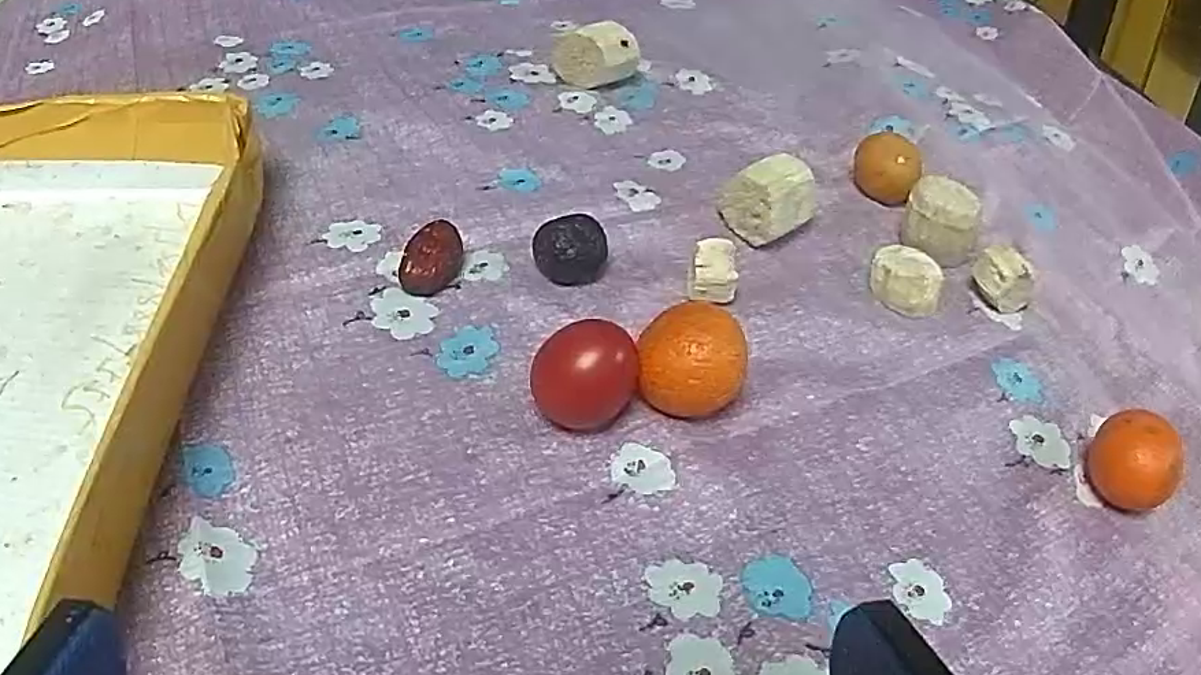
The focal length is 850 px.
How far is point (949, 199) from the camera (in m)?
0.29
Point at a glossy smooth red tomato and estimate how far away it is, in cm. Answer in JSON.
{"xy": [590, 364], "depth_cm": 22.7}
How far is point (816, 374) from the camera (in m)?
0.26
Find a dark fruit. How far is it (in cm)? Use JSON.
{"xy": [567, 247], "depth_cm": 27.9}
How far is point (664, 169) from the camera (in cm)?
34.3
